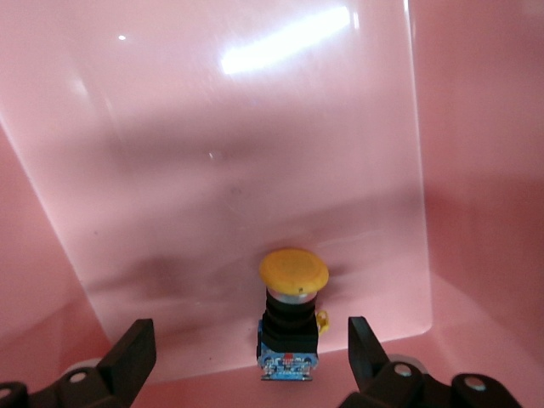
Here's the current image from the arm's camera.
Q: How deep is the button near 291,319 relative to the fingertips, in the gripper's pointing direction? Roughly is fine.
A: ~1 inch
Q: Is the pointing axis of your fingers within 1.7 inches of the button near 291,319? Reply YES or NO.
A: YES
